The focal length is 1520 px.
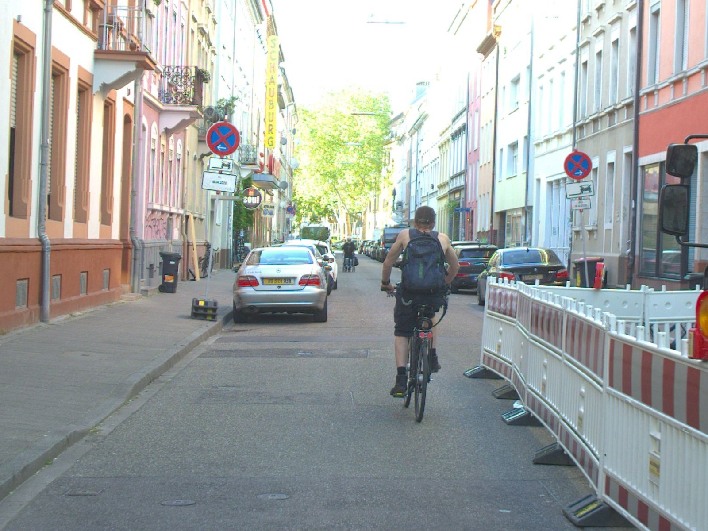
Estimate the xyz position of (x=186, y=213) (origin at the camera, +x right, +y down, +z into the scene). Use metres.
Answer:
(-4.44, -1.38, 40.09)

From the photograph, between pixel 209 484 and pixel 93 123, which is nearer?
pixel 209 484

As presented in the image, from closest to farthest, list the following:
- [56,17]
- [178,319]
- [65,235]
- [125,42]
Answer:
1. [56,17]
2. [65,235]
3. [178,319]
4. [125,42]

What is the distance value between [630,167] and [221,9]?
49.3 ft

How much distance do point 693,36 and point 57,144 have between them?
702 inches

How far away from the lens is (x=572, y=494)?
9139 mm

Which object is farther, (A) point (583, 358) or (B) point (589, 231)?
(B) point (589, 231)

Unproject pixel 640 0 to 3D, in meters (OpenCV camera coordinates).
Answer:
(7.66, -7.05, 40.63)

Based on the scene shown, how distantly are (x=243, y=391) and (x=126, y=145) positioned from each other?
1506 cm

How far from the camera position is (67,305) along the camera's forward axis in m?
22.8

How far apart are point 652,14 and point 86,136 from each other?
61.8 feet

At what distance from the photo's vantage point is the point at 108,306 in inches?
1041

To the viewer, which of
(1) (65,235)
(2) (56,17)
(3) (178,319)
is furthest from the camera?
(3) (178,319)

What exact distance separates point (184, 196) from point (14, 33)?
2137cm

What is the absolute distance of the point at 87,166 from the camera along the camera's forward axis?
2457 cm

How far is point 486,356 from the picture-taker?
1986 centimetres

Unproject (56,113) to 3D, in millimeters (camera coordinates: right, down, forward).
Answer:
(-4250, -2151, 21625)

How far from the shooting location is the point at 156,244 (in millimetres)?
33828

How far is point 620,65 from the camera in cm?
4345

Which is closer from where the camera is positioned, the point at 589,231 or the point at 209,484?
the point at 209,484

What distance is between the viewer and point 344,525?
8152mm

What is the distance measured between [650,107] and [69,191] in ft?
62.3

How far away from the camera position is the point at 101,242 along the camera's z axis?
2607 centimetres
